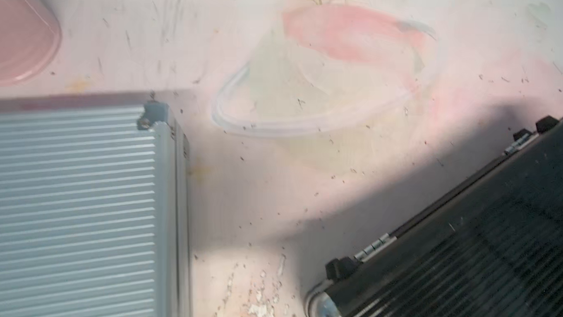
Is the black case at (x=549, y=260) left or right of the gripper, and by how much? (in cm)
18.0 to the right
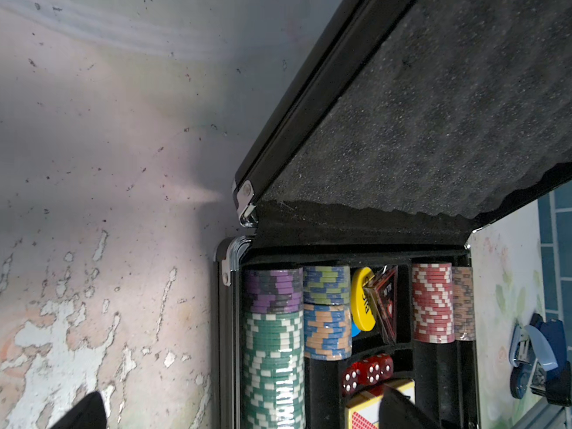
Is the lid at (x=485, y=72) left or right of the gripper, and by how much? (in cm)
10.8 to the right
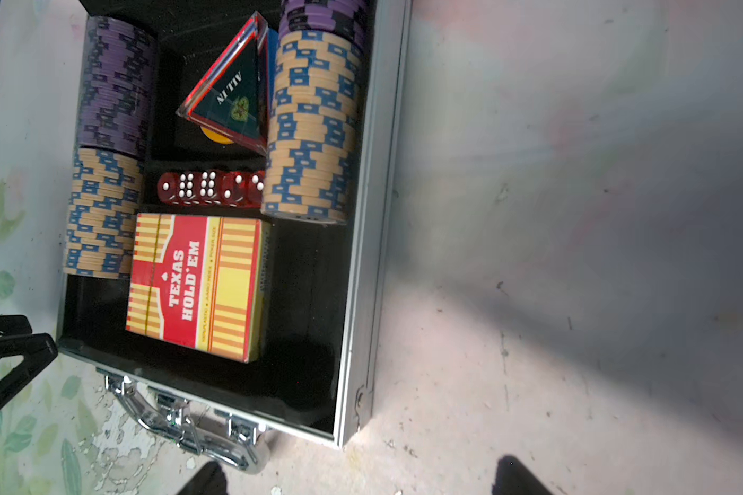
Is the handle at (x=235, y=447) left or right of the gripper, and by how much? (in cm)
6.3 to the left
